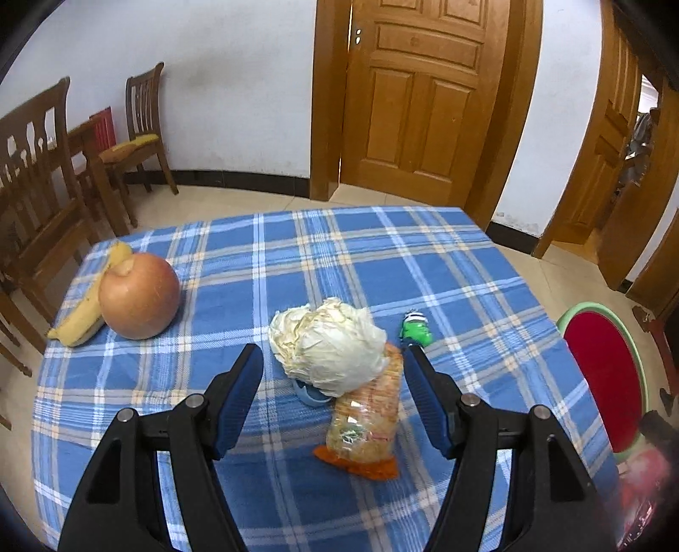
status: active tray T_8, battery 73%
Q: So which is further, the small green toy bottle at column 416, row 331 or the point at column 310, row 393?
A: small green toy bottle
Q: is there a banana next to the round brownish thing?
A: yes, a banana is lying right beside it.
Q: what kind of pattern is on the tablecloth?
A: blue and white plaid
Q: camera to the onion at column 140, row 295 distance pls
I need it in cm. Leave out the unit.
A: 14.7
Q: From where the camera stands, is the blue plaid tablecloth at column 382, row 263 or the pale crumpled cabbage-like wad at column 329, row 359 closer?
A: pale crumpled cabbage-like wad
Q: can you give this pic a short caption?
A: gripper reaching over a cluttered table
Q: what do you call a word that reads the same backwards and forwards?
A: it's called a palindrome.
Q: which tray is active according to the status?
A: the active tray is T_8.
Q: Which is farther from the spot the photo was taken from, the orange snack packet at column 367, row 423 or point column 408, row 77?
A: point column 408, row 77
